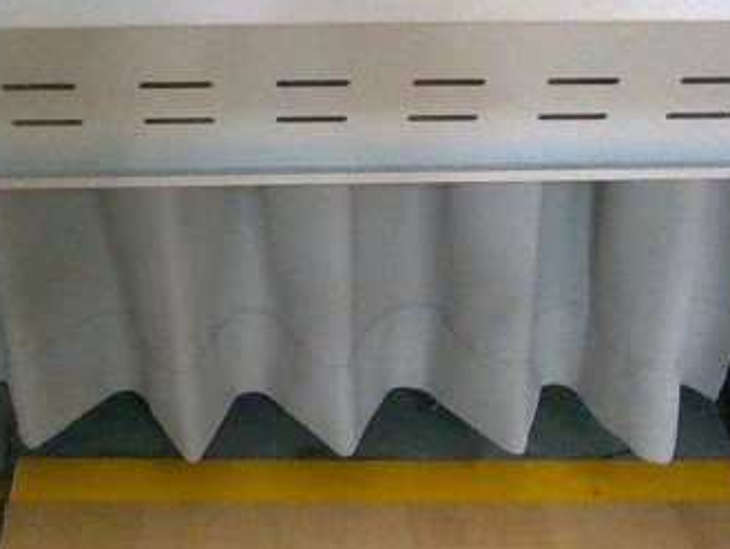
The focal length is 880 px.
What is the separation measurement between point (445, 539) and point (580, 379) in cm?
17.6

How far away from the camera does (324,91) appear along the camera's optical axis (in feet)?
1.943

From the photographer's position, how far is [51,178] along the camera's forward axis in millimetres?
645

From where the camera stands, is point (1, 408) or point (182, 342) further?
point (182, 342)

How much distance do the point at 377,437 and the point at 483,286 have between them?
160mm

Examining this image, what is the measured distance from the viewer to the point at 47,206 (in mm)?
682

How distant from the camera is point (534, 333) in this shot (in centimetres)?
73.0

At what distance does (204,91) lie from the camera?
0.593m

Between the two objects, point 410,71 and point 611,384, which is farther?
point 611,384

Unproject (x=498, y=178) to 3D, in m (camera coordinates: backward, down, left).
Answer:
(-0.688, -0.075, -0.101)

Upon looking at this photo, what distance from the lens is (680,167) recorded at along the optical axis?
684 mm

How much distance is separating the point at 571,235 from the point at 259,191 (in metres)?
0.268

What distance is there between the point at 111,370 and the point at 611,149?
16.91 inches

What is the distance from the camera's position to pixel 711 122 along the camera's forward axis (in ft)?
2.137

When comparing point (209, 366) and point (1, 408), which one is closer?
point (1, 408)

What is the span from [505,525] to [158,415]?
1.002ft

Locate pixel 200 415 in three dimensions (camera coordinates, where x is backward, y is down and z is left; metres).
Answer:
(-0.699, 0.110, 0.131)

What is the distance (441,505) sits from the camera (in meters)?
0.781

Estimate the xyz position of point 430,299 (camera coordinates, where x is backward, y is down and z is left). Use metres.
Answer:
(-0.741, 0.020, -0.052)

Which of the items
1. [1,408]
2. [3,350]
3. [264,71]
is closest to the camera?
[1,408]

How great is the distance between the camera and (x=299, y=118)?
620mm

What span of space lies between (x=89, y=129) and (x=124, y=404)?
0.246 m

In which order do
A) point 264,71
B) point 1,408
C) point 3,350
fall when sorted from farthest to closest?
point 3,350 → point 264,71 → point 1,408
